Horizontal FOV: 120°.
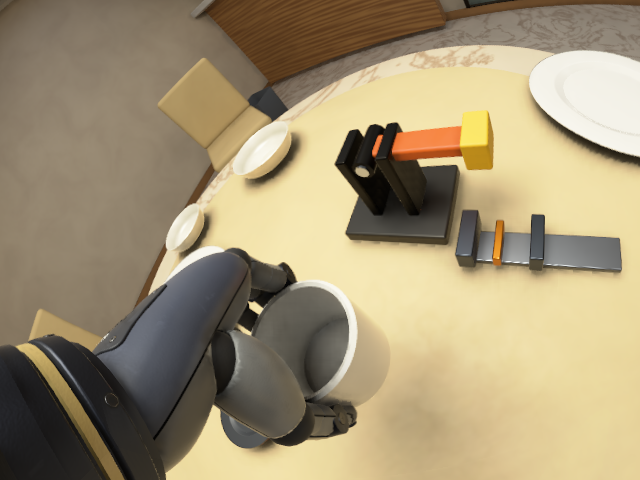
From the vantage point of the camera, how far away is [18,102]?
1.434 metres

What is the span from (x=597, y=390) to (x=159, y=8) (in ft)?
12.743

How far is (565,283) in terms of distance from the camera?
0.806ft

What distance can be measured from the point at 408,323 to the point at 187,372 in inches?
11.87

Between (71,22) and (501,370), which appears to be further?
(71,22)

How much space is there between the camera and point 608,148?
265mm

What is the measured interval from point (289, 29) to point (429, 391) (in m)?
3.395

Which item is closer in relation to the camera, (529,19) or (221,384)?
(221,384)

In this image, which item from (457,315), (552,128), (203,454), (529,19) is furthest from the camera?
(529,19)

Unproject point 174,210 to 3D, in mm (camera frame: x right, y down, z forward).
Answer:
(-1432, -290, 2756)

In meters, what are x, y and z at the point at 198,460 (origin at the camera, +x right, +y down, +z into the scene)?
(-0.199, 0.362, 0.380)

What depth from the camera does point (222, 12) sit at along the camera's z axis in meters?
2.619

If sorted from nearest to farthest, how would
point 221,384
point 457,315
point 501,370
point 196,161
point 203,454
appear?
point 221,384 < point 501,370 < point 457,315 < point 203,454 < point 196,161

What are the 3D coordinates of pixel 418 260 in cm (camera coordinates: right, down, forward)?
(12.3, 2.6, 36.8)

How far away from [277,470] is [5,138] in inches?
115.37

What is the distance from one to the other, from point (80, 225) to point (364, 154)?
2706mm

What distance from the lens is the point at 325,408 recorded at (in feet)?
0.425

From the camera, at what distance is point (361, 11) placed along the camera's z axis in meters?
2.240

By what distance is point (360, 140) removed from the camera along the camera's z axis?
0.360 metres

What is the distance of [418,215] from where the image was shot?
1.230 ft

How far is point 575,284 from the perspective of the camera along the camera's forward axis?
0.238m

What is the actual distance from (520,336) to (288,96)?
10.771 ft

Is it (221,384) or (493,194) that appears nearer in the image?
(221,384)
